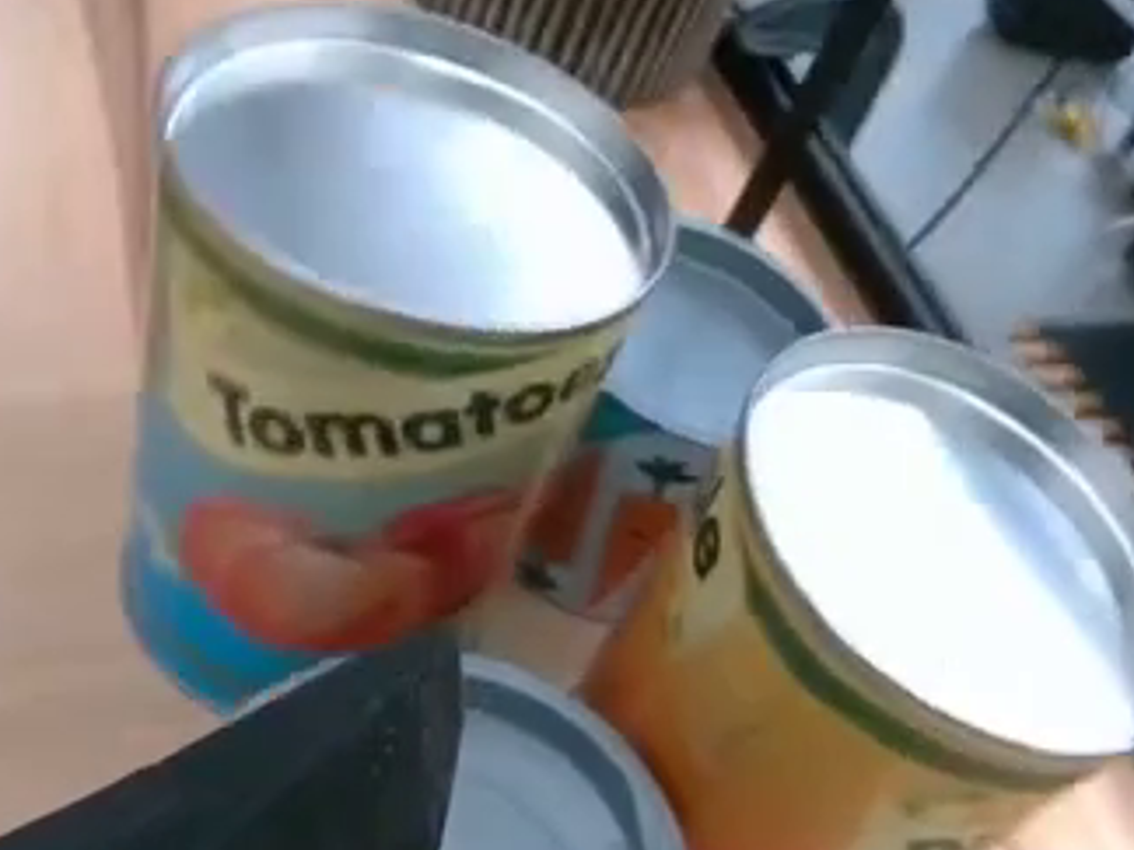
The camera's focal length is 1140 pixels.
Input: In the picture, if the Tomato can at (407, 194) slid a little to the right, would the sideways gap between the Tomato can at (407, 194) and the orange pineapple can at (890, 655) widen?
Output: no
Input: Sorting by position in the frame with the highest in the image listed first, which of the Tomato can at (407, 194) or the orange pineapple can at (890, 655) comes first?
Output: the Tomato can
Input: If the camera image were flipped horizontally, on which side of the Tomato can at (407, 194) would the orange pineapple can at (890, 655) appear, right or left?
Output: left
